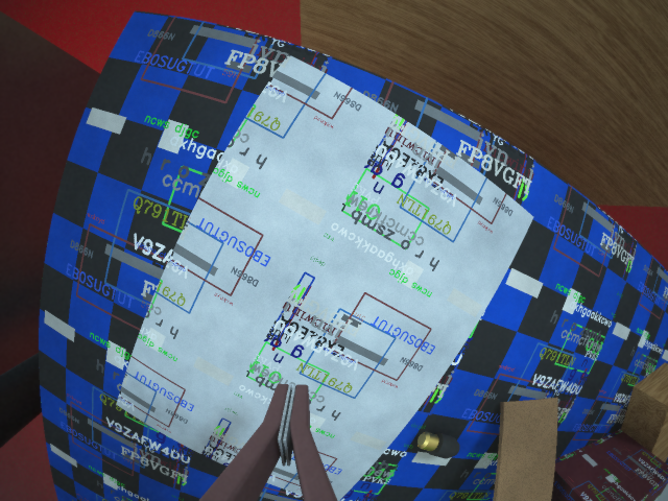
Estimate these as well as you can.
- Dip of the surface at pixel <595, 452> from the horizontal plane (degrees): 90°
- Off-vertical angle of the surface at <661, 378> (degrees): 0°
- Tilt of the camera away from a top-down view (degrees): 8°
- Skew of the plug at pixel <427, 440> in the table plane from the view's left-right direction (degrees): 30°
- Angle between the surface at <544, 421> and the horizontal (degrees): 32°
